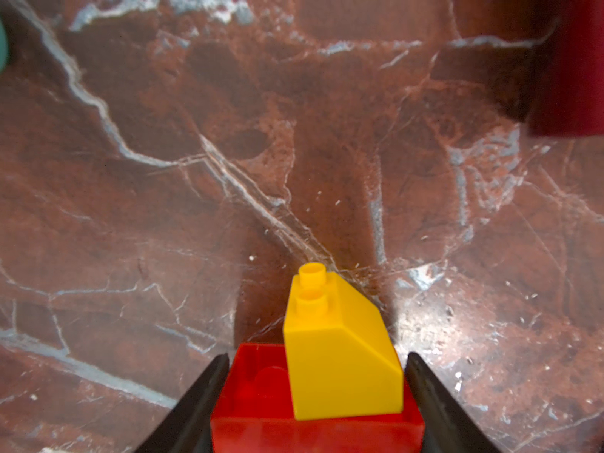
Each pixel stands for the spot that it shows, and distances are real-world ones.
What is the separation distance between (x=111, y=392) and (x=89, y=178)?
0.286 feet

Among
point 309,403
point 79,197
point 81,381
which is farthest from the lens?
point 81,381

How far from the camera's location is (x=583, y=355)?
0.10 m

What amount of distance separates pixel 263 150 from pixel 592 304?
138 millimetres

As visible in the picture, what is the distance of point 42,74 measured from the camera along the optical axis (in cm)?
8.5

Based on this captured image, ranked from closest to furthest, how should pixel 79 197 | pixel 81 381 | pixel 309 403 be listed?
pixel 309 403
pixel 79 197
pixel 81 381

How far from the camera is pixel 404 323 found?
100mm

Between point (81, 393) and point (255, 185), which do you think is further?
point (81, 393)

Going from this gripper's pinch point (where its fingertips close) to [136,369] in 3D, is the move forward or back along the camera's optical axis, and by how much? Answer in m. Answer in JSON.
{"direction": "forward", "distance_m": 0.019}

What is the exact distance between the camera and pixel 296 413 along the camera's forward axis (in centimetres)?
7.4

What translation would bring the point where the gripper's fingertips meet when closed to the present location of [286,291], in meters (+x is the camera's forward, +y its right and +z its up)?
(0.005, -0.011, 0.027)

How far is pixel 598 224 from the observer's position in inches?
3.36

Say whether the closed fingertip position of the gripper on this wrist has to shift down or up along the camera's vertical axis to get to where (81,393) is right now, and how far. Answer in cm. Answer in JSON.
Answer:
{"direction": "down", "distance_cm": 1.8}

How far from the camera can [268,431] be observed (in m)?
0.07

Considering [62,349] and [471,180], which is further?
[62,349]

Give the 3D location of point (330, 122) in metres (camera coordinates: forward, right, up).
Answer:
(0.083, 0.010, 0.032)

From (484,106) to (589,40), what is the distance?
0.103 feet

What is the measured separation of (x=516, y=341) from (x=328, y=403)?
85 mm

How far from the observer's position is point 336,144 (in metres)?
0.09

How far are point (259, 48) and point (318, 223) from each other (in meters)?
0.06

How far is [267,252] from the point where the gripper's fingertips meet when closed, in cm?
4.5

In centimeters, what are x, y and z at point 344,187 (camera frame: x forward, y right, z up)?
(8.8, 1.5, 1.3)

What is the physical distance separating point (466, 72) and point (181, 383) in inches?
6.09

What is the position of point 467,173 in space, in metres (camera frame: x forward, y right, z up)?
(0.084, 0.057, 0.017)

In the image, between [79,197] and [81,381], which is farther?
[81,381]

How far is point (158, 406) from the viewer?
117mm

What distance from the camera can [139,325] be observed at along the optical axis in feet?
0.35
